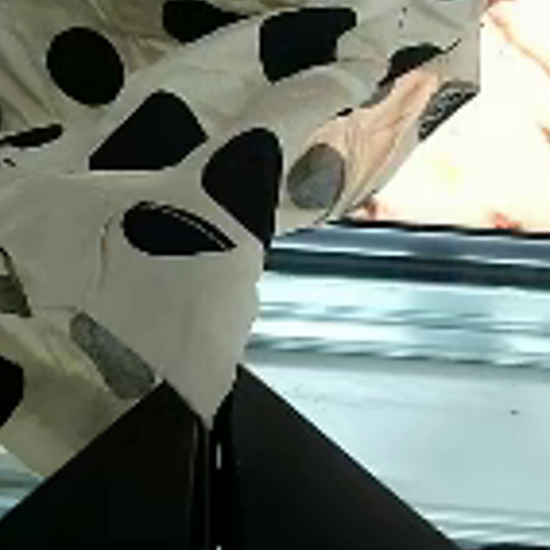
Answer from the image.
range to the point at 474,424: 43.6cm.
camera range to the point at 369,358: 42.6cm.
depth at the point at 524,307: 41.8cm.
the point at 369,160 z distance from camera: 37.1cm.
